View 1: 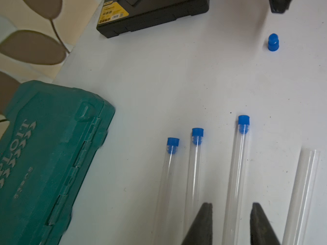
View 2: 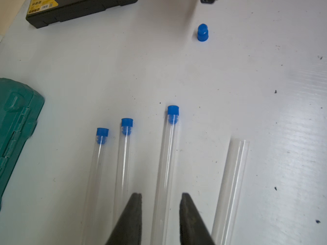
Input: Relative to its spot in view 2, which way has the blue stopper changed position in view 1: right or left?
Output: Right
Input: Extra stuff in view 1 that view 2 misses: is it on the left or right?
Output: Left
